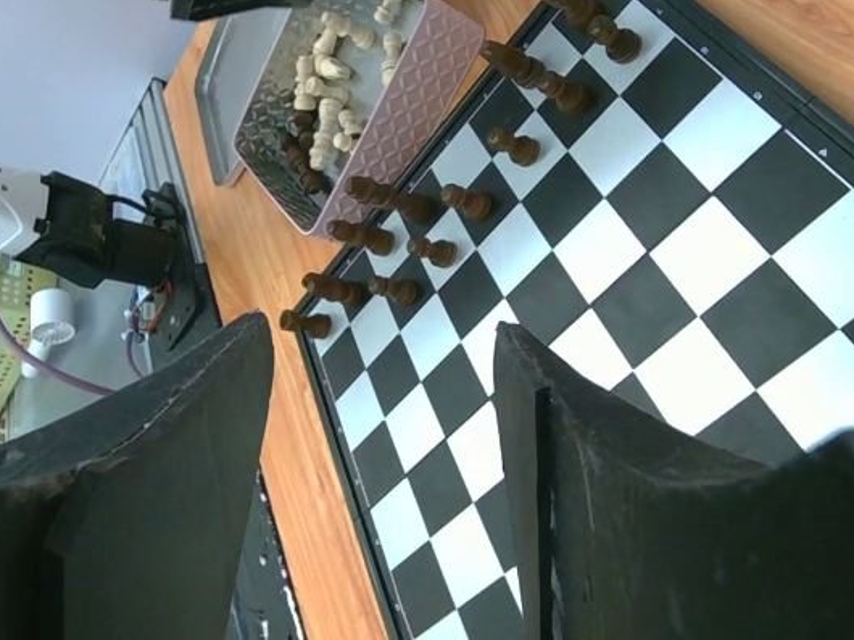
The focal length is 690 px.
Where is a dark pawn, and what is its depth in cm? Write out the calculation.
Pixel: (292, 321)
Endpoints: (279, 320), (331, 328)
Size in the image = sqrt((331 - 279)^2 + (328 - 320)^2) = 53 px
True size ≈ 3.5 cm
Distance = focal length * true size / size in the image = 690 * 3.5 / 53 = 45.6 cm
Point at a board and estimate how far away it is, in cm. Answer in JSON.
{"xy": [748, 276], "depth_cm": 26.4}
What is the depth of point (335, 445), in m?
0.423
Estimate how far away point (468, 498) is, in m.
0.340
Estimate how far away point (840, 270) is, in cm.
24.1
